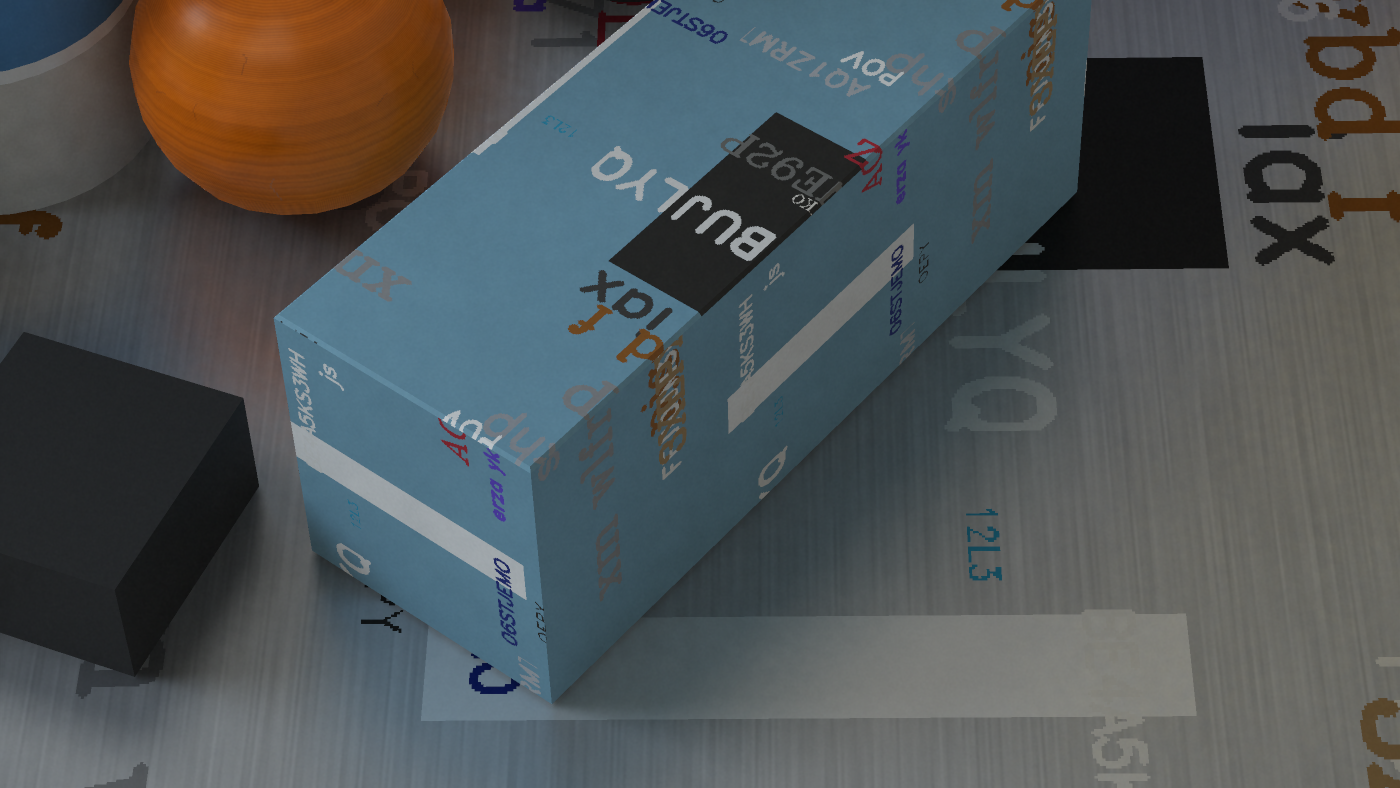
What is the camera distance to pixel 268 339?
0.797 metres

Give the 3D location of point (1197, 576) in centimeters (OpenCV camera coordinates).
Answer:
(10.5, 3.8, 74.3)

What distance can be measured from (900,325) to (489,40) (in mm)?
148

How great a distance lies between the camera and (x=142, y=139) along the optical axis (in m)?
0.839

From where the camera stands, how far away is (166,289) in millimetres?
808

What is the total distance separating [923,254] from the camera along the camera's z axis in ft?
2.520

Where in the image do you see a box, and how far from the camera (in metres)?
[663, 300], 0.699 metres

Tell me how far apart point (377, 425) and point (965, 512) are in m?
0.135

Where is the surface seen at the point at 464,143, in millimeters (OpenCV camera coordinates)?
(-56, -60, 838)

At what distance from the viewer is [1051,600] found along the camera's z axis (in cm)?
74.0

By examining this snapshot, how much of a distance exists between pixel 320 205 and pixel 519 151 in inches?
3.41

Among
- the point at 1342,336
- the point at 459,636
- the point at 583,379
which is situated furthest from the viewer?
the point at 1342,336

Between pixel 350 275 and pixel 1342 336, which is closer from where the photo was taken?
pixel 350 275

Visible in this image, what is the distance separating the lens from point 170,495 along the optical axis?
728 mm

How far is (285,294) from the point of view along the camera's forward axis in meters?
0.806

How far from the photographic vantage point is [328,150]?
2.571 feet

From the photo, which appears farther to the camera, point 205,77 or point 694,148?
point 205,77

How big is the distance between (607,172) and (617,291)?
0.112 feet
